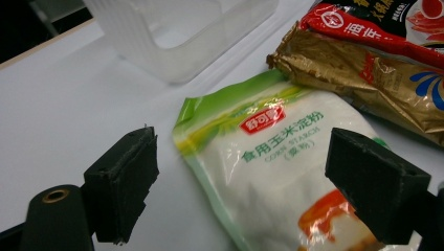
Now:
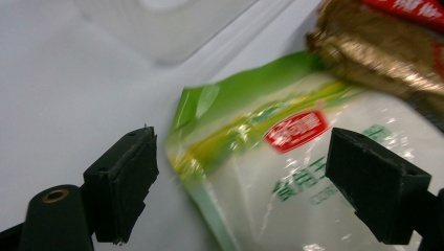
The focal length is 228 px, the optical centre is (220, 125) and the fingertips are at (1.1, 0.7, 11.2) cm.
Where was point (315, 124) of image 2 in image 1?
[275, 115]
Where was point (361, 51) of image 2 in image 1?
[304, 63]
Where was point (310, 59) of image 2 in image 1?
[278, 74]
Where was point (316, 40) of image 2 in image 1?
[275, 58]
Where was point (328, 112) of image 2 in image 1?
[285, 107]
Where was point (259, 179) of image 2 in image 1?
[233, 150]
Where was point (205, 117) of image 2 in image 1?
[201, 116]
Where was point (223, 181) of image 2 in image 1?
[209, 154]
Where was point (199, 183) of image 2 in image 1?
[194, 157]
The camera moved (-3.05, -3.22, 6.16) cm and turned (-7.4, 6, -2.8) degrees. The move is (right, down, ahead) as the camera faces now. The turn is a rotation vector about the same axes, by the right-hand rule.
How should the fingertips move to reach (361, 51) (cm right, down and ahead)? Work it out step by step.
Same point in image 1: (304, 63)
Lens distortion: small
Without the rotation = (304, 63) rotated by (7.4, -6, 2.8) degrees = (284, 36)
Parallax in x = 284 - 361 = -77 px
Pixels from centre = 284 - 220 = 64 px
Depth = (focal length * move right - pixels from centre * move ahead) / parallax = (228 * (-3.05) - 64 * 6.16) / (-77) = (-695.4 - 394.24) / (-77) = -1089.64 / (-77) = 14.2 cm
Right of the camera = (x - centre x) * depth / focal length = (361 - 220) * 14.2 / 228 = 8.8 cm
Down from the camera = (y - centre y) * depth / focal length = (51 - 125) * 14.2 / 228 = -4.6 cm
Offset = (right, down, depth) - fingertips = (8.8, -4.6, 14.2) - (1.1, 0.7, 11.2) = (7.7, -5.3, 3.0) cm
Between the fingers? no
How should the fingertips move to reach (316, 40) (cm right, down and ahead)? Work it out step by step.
Same point in image 1: (275, 58)
Lens distortion: small
Without the rotation = (275, 58) rotated by (7.4, -6, 2.8) degrees = (256, 29)
Parallax in x = 256 - 316 = -60 px
Pixels from centre = 256 - 220 = 36 px
Depth = (focal length * move right - pixels from centre * move ahead) / parallax = (228 * (-3.05) - 36 * 6.16) / (-60) = (-695.4 - 221.76) / (-60) = -917.16 / (-60) = 15.3 cm
Right of the camera = (x - centre x) * depth / focal length = (316 - 220) * 15.3 / 228 = 6.4 cm
Down from the camera = (y - centre y) * depth / focal length = (40 - 125) * 15.3 / 228 = -5.7 cm
Offset = (right, down, depth) - fingertips = (6.4, -5.7, 15.3) - (1.1, 0.7, 11.2) = (5.3, -6.4, 4.1) cm
Between the fingers? no
